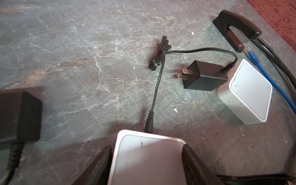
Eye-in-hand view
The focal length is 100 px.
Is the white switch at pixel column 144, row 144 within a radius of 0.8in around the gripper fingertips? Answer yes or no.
Yes
